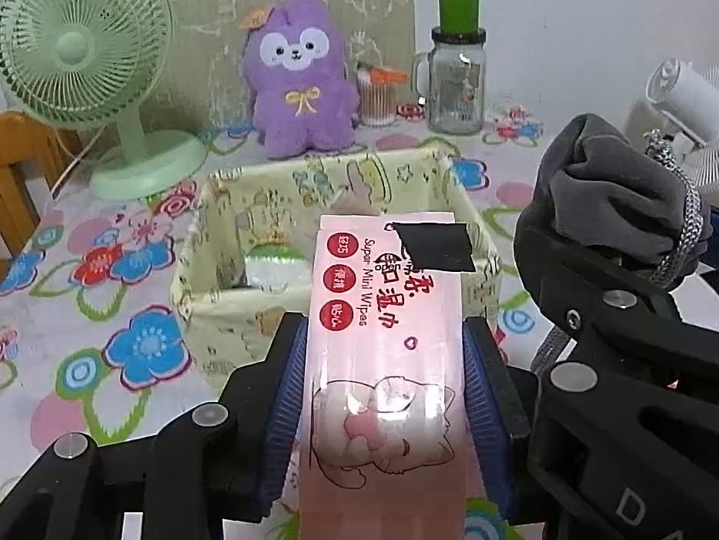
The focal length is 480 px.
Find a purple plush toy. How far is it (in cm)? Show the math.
Location: (295, 56)
Opposite edges: (251, 86), (343, 68)
Span in the image = √((343 - 251)² + (86 - 68)²) = 94 px
Actual span ≈ 12.3 cm
Distance = focal length × actual span / span in the image = 480 × 12.3 / 94 = 62.8 cm
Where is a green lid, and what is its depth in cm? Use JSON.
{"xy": [458, 8], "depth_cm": 54.9}
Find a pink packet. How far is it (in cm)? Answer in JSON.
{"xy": [385, 428], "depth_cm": 10.1}
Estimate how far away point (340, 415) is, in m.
0.10
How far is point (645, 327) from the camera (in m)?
0.07
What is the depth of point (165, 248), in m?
0.45
